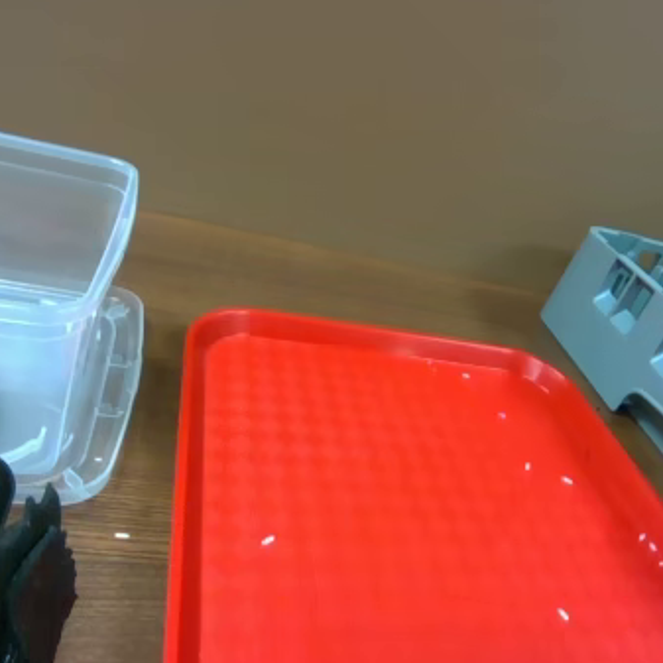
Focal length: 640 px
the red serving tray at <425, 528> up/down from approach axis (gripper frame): down: 18 centimetres
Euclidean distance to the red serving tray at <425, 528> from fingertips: 26 centimetres
